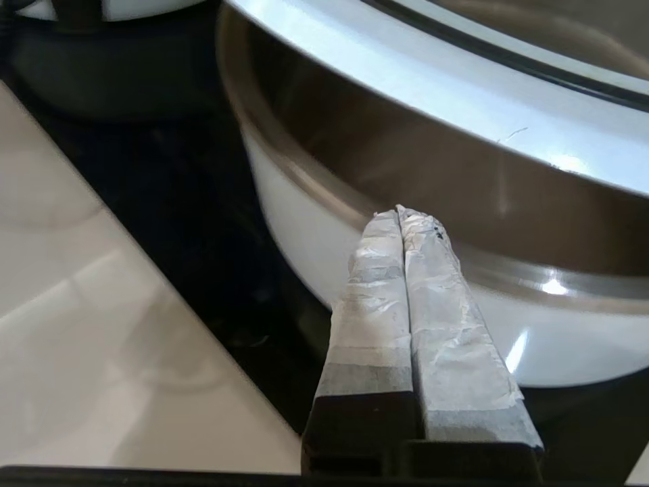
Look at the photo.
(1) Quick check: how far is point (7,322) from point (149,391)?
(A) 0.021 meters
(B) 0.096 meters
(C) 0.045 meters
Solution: (B) 0.096 meters
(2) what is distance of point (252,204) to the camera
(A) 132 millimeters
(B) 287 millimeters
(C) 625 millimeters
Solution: (B) 287 millimeters
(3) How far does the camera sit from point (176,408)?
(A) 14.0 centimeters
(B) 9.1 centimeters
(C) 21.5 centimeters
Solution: (C) 21.5 centimeters
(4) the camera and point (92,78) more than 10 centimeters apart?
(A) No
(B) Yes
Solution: (B) Yes
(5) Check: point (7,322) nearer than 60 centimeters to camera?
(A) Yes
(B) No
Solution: (A) Yes
